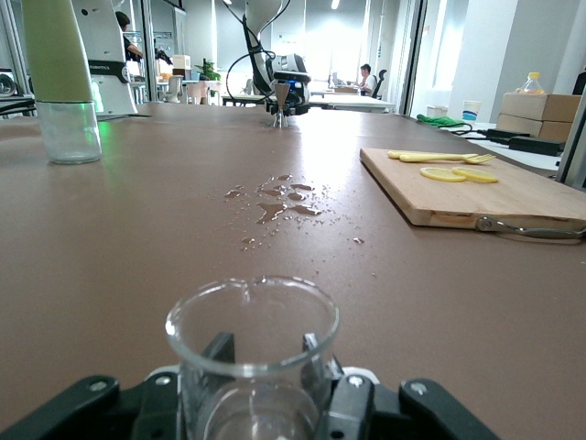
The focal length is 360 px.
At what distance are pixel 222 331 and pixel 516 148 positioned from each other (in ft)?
3.144

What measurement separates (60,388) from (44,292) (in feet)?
0.281

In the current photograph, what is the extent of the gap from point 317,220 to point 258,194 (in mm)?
99

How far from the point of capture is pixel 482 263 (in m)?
0.272

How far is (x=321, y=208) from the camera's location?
0.374m

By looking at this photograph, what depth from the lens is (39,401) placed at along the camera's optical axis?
0.140 meters

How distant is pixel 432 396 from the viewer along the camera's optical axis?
101 mm

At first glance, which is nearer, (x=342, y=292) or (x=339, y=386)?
(x=339, y=386)

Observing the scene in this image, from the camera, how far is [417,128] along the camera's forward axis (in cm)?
113.2

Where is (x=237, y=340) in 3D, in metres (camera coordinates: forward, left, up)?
(0.138, 0.022, -0.046)

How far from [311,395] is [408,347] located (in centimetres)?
9.1

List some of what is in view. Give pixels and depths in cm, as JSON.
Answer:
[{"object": "pour lip", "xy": [245, 291], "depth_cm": 15.0}]

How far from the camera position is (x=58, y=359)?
161 mm

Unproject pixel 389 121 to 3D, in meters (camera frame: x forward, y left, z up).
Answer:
(1.317, -0.351, 0.372)

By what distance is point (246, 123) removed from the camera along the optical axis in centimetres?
105.2

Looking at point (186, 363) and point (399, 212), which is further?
point (399, 212)

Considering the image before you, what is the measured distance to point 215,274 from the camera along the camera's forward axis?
239 millimetres

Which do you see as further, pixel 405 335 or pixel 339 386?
pixel 405 335
